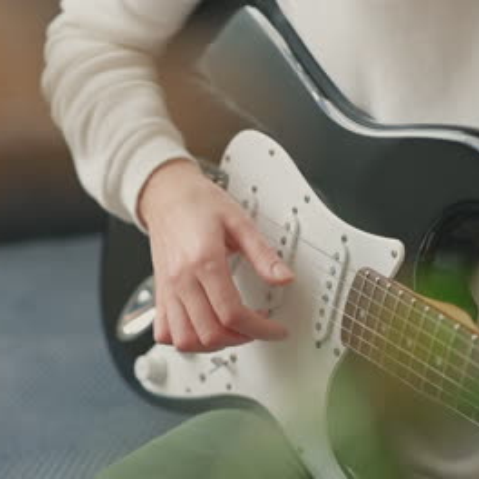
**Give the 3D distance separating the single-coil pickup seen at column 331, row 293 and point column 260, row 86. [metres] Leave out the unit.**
0.2

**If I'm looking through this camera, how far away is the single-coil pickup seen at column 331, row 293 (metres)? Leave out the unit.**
1.3

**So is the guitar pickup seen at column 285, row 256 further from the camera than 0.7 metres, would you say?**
yes

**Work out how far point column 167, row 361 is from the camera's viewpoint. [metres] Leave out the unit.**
1.5

